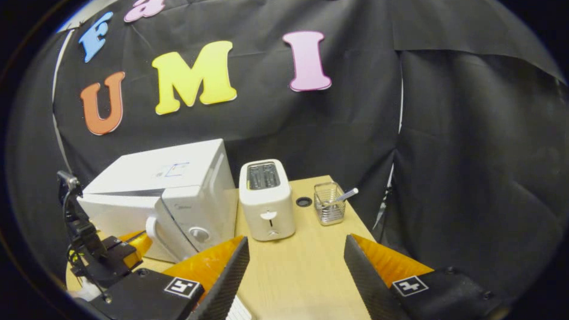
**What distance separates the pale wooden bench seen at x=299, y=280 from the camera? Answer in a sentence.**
Looking through the camera, the pale wooden bench seen at x=299, y=280 is about 36.3 cm away.

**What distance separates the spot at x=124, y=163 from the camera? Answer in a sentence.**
Looking through the camera, the spot at x=124, y=163 is about 46.4 cm away.

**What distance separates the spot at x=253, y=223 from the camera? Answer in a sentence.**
Looking through the camera, the spot at x=253, y=223 is about 45.7 cm away.

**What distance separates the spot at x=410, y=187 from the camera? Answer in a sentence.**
Looking through the camera, the spot at x=410, y=187 is about 82.4 cm away.

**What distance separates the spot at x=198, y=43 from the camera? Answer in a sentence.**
Looking through the camera, the spot at x=198, y=43 is about 61.8 cm away.

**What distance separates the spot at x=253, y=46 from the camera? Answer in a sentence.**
Looking through the camera, the spot at x=253, y=46 is about 66.7 cm away.

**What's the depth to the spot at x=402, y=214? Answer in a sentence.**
The photo places the spot at x=402, y=214 at a depth of 90.5 cm.

